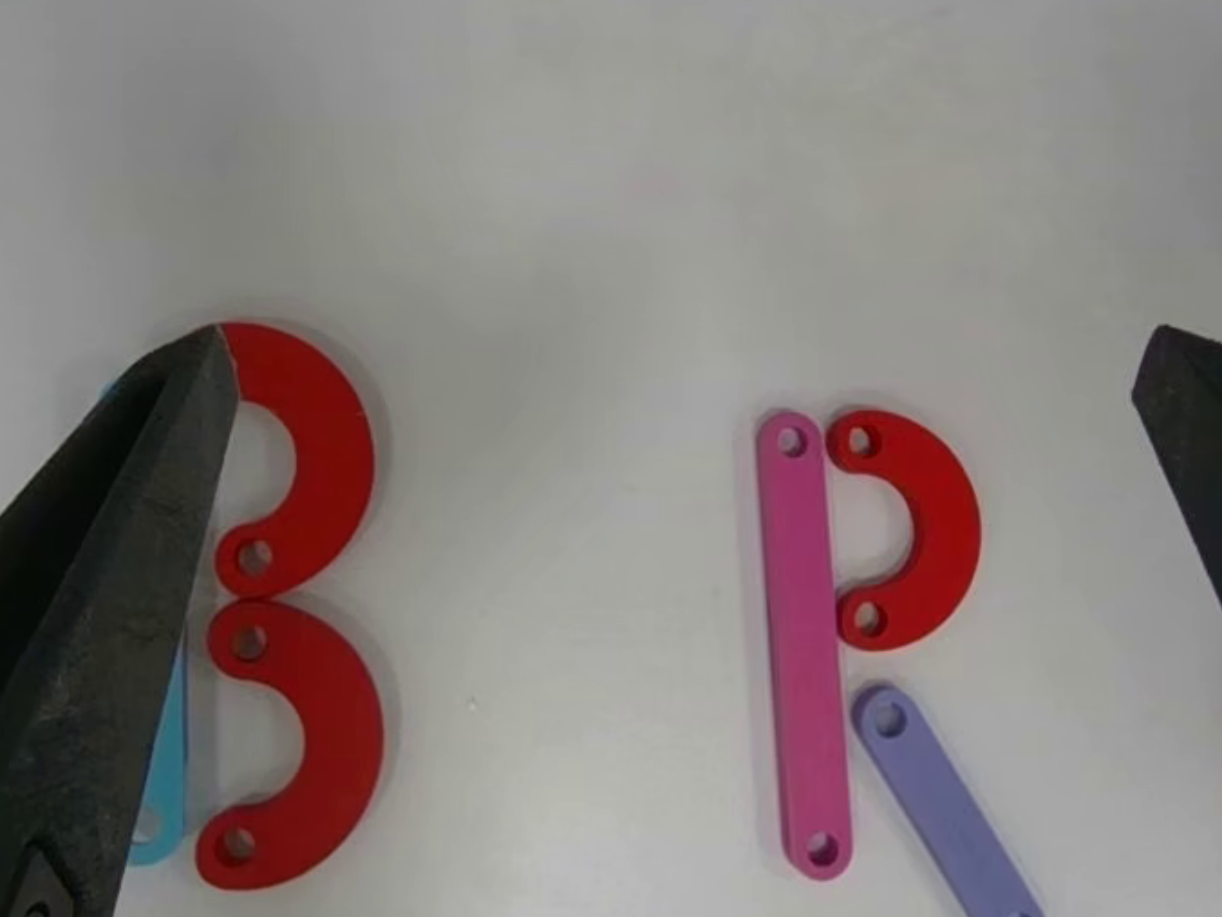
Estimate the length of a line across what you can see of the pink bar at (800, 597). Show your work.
Physical size: about 13.1 cm
Endpoints: (787, 412), (820, 879)
Size in the image = sqrt((820 - 787)^2 + (879 - 412)^2) = 468 px
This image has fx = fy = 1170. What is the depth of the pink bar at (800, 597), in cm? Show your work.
Depth = focal length * physical size / size in the image = 1170 * 13.1 / 468 = 32.8 cm
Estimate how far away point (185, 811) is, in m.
0.292
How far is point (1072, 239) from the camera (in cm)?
36.5
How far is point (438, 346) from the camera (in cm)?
32.5
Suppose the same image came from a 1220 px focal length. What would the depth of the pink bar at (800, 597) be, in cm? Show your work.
Depth = focal length * physical size / size in the image = 1220 * 13.1 / 468 = 34.1 cm
